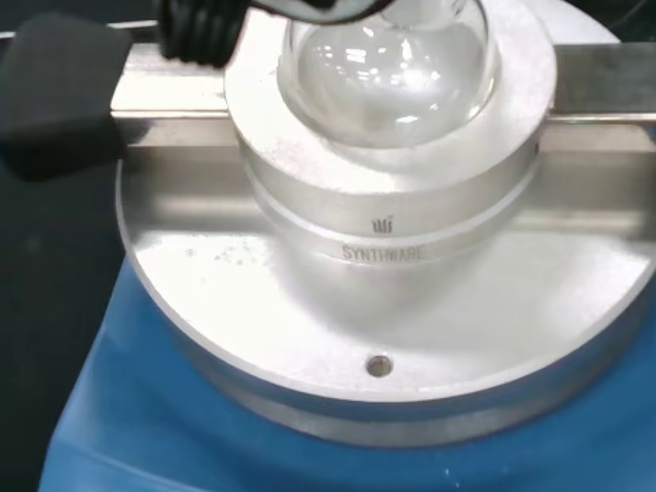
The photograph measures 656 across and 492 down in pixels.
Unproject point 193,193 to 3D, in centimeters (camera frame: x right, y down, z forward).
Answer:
(-3.5, -1.4, 23.3)

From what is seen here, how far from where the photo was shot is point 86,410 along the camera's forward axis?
23.4 cm

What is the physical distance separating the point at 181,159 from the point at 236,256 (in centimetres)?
3.3

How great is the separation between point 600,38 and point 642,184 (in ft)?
0.162

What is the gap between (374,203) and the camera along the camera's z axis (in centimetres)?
19.6

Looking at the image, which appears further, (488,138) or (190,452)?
(190,452)

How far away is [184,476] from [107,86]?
3.86 inches

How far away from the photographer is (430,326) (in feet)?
0.677

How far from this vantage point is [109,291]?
314mm

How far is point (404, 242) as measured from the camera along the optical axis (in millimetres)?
207

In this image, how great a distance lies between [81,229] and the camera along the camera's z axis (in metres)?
0.332

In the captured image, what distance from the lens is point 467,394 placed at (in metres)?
0.196

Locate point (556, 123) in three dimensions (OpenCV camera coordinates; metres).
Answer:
(0.054, -0.029, 0.204)

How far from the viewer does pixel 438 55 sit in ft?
0.620

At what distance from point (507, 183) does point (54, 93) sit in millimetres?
112
